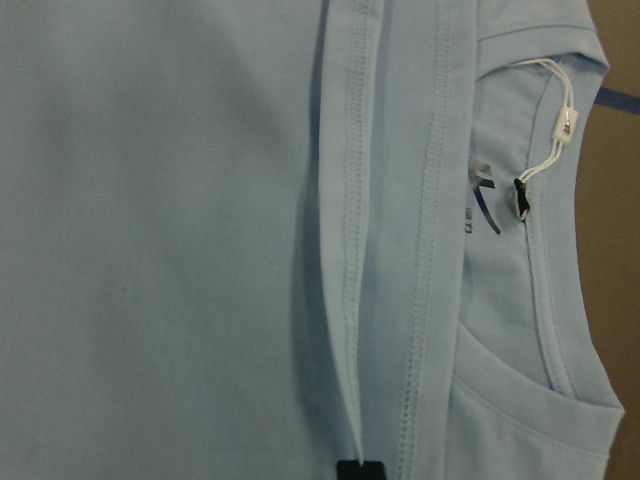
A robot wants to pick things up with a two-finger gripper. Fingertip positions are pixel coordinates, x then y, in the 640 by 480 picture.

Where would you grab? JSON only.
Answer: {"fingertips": [[467, 204], [563, 183]]}

